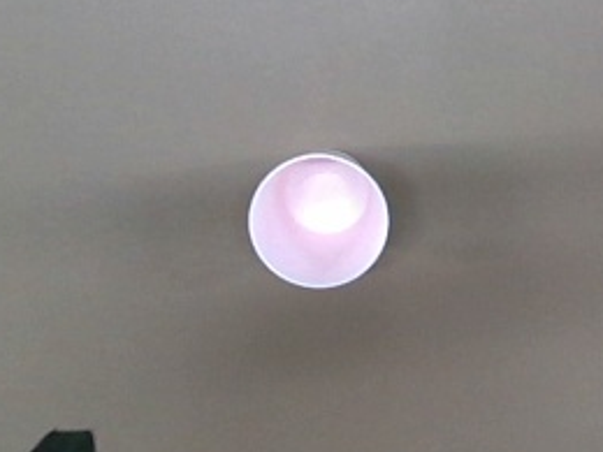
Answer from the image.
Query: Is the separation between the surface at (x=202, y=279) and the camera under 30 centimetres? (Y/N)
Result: N
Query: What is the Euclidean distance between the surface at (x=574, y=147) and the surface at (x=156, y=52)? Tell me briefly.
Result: Around 27.5 centimetres.
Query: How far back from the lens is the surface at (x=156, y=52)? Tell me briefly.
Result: 57.5 centimetres or so.
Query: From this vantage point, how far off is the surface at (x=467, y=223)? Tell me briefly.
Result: 58.7 centimetres or so.
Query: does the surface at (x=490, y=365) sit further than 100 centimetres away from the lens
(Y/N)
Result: N
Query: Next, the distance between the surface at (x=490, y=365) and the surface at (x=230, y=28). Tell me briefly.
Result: Approximately 28.0 centimetres.
